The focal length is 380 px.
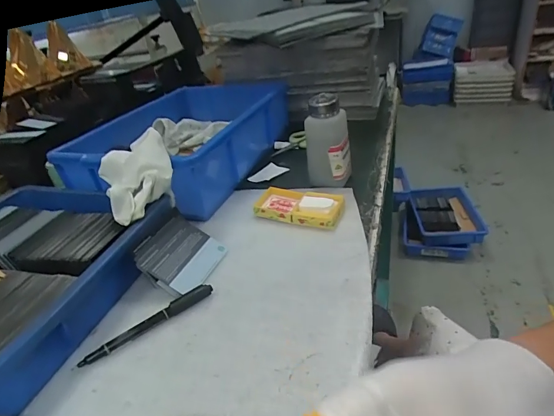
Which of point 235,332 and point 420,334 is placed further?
point 420,334

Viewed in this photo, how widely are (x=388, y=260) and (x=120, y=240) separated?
136.2 centimetres

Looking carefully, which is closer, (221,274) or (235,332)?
(235,332)

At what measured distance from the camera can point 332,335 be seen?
0.330 meters

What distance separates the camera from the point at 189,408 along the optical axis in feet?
0.956

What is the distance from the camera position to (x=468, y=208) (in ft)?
5.273

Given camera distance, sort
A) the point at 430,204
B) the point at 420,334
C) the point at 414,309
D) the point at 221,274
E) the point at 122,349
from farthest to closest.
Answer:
the point at 430,204, the point at 414,309, the point at 420,334, the point at 221,274, the point at 122,349

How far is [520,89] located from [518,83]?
0.083 metres

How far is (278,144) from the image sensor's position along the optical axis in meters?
0.679

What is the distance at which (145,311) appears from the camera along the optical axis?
1.248ft

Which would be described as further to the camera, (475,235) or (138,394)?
(475,235)

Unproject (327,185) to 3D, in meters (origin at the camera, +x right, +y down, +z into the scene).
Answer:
(0.071, -0.032, 0.539)

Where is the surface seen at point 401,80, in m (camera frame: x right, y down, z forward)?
(0.840, -0.858, 2.557)

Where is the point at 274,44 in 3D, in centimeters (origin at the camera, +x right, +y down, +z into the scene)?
(-0.4, -26.5, 61.6)

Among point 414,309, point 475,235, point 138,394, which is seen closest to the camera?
point 138,394

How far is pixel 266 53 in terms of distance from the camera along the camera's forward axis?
65.5cm

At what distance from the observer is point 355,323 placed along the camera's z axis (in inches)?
13.39

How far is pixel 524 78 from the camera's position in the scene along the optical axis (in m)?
2.252

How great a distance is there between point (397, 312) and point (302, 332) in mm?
1015

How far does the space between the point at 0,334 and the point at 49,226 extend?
0.167 m

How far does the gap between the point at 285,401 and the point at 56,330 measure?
19.5 cm

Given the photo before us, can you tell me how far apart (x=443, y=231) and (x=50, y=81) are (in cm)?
136.2

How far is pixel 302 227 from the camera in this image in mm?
467
